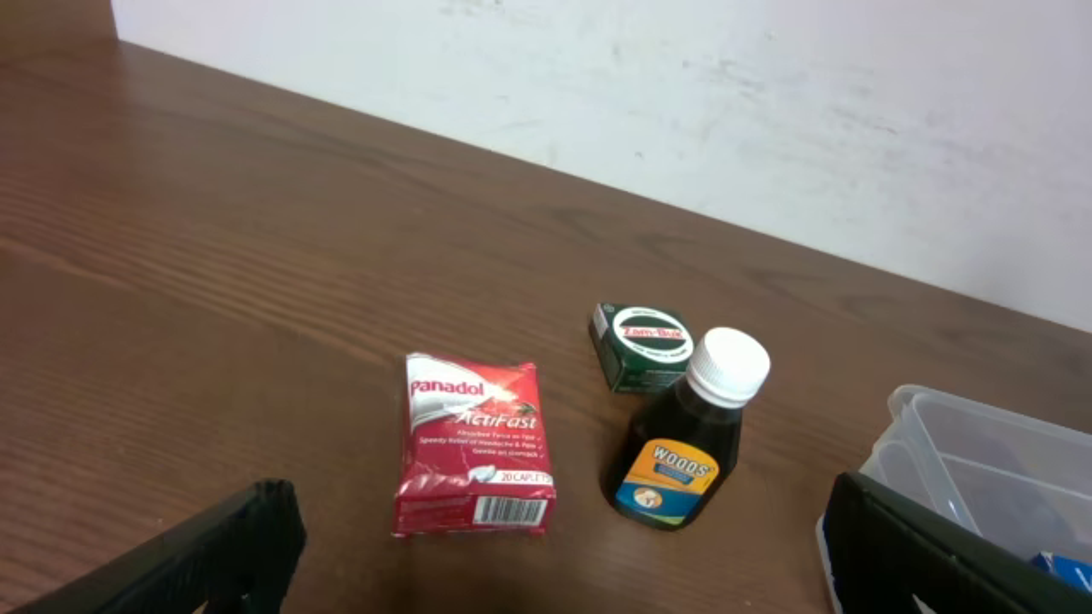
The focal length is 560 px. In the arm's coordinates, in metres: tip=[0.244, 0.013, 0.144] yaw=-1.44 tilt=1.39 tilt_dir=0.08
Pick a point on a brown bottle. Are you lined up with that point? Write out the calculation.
Brown bottle: pixel (685, 459)
Where the gripper would land if lowered straight down: below the picture
Error right in the picture ≈ 0.089 m
Error up in the picture ≈ 0.101 m
Picture right, in the arm's axes = (cos(yaw), sin(yaw)) = (cos(-1.44), sin(-1.44)) = (0.130, -0.991)
Picture up, in the arm's axes = (-sin(yaw), cos(yaw)) = (0.991, 0.130)
Move = error right · picture right + error up · picture up = 0.089 · (0.130, -0.991) + 0.101 · (0.991, 0.130) = (0.112, -0.075) m
Goal = tip + move = (0.244, 0.013) + (0.112, -0.075) = (0.356, -0.062) m
Distance to move = √(0.112² + (-0.075)²) = 0.135 m
Lined up (within 0.02 m)? 0.135 ≥ 0.02, so no
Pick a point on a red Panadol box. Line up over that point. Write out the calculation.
Red Panadol box: pixel (470, 447)
Where the gripper would land if lowered straight down: below the picture
Error right in the picture ≈ -0.004 m
Error up in the picture ≈ 0.105 m
Picture right, in the arm's axes = (cos(yaw), sin(yaw)) = (cos(-1.44), sin(-1.44)) = (0.130, -0.991)
Picture up, in the arm's axes = (-sin(yaw), cos(yaw)) = (0.991, 0.130)
Move = error right · picture right + error up · picture up = -0.004 · (0.130, -0.991) + 0.105 · (0.991, 0.130) = (0.104, 0.018) m
Goal = tip + move = (0.244, 0.013) + (0.104, 0.018) = (0.348, 0.031) m
Distance to move = √(0.104² + 0.018²) = 0.106 m
Lined up before moving (within 0.02 m)? 0.106 ≥ 0.02, so no
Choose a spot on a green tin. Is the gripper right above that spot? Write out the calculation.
Green tin: pixel (644, 341)
Where the gripper would land if lowered straight down: below the picture
Error right in the picture ≈ 0.097 m
Error up in the picture ≈ 0.219 m
Picture right, in the arm's axes = (cos(yaw), sin(yaw)) = (cos(-1.44), sin(-1.44)) = (0.130, -0.991)
Picture up, in the arm's axes = (-sin(yaw), cos(yaw)) = (0.991, 0.130)
Move = error right · picture right + error up · picture up = 0.097 · (0.130, -0.991) + 0.219 · (0.991, 0.130) = (0.230, -0.068) m
Goal = tip + move = (0.244, 0.013) + (0.230, -0.068) = (0.474, -0.055) m
Distance to move = √(0.230² + (-0.068)²) = 0.240 m
Lined up (within 0.02 m)? 0.240 ≥ 0.02, so no
